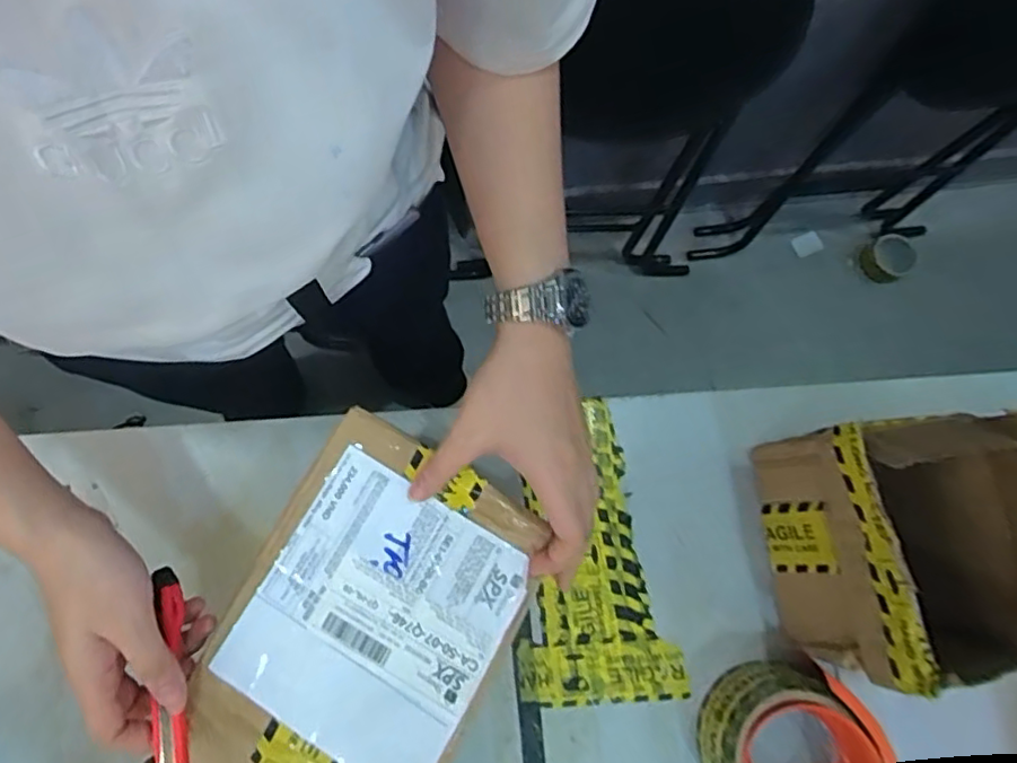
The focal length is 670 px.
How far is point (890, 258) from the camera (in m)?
1.262
